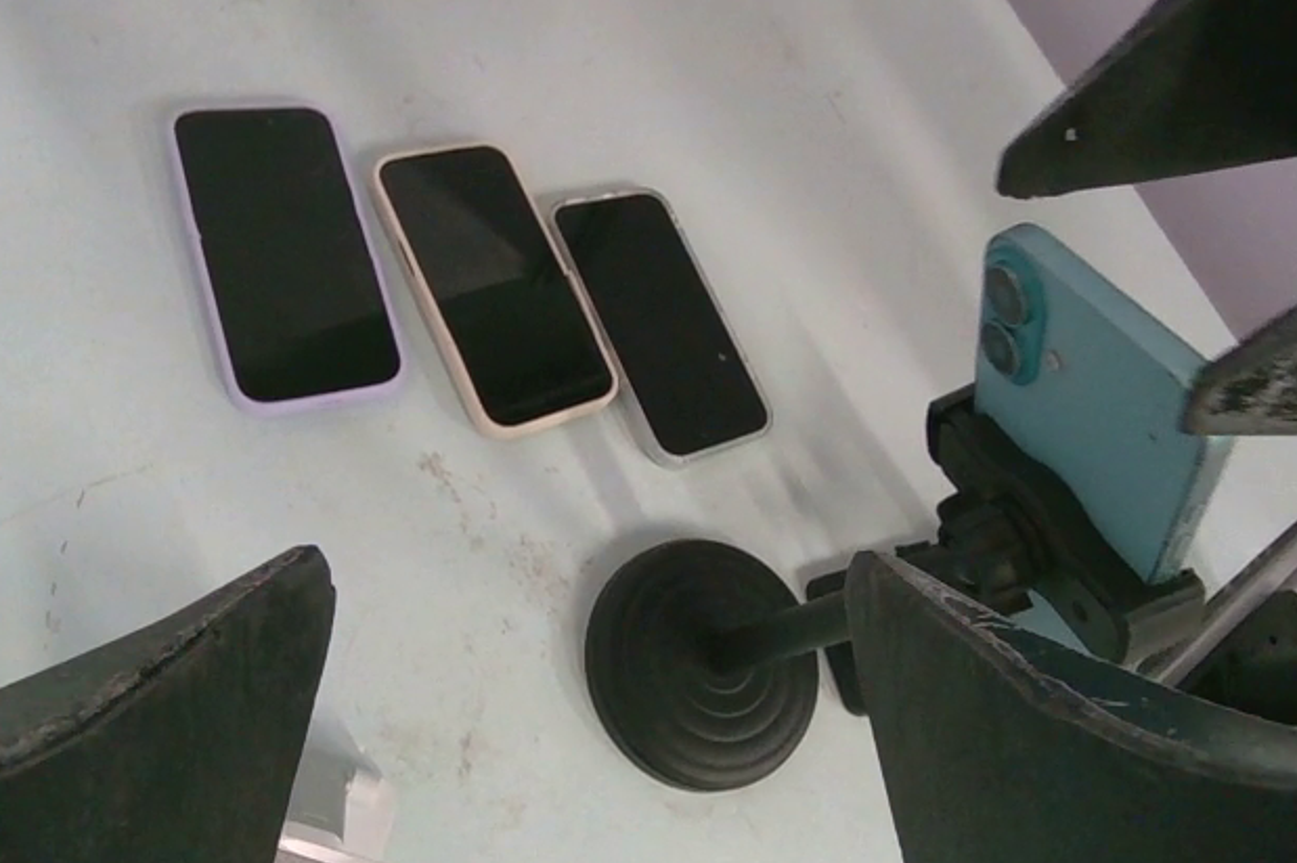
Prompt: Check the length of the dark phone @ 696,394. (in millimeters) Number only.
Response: 144

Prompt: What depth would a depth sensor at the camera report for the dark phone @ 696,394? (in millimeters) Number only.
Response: 452

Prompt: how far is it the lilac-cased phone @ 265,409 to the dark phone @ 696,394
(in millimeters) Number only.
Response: 204

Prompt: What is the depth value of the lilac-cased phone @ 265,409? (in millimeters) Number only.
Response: 372

